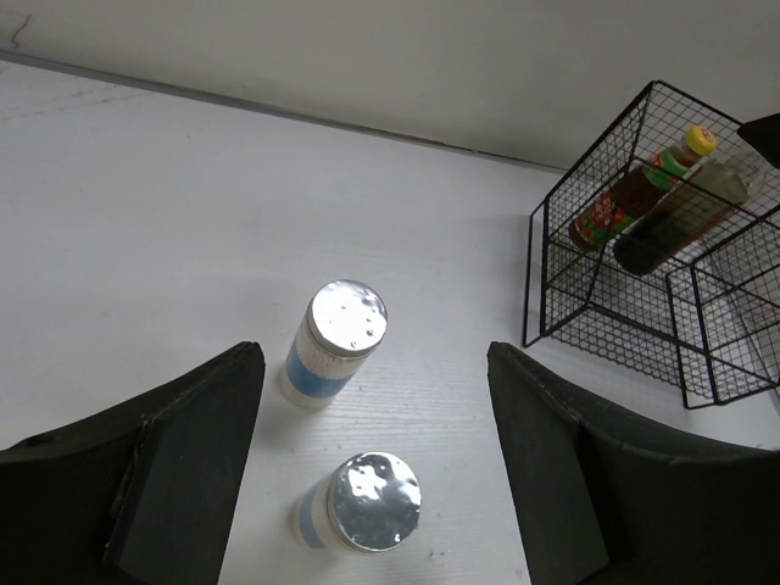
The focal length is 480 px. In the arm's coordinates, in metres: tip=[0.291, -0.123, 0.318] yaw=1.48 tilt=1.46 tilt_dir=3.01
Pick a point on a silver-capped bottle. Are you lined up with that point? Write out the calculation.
Silver-capped bottle: pixel (361, 511)
Spot straight below the gripper: (266, 504)
Offset right in the picture ≈ 0.041 m
Offset up in the picture ≈ -0.023 m
Picture right, in the arm's axes = (cos(yaw), sin(yaw)) = (cos(1.48), sin(1.48)) = (0.091, 0.996)
Picture up, in the arm's axes = (-sin(yaw), cos(yaw)) = (-0.996, 0.091)
Move = offset right × picture right + offset up × picture up = 0.041 × (0.091, 0.996) + (-0.023) × (-0.996, 0.091) = (0.027, 0.039) m
Goal = tip + move = (0.291, -0.123) + (0.027, 0.039) = (0.318, -0.084) m
Distance to move = √(0.027² + 0.039²) = 0.047 m
Lined up (within 0.02 m)? 0.047 ≥ 0.02, so no
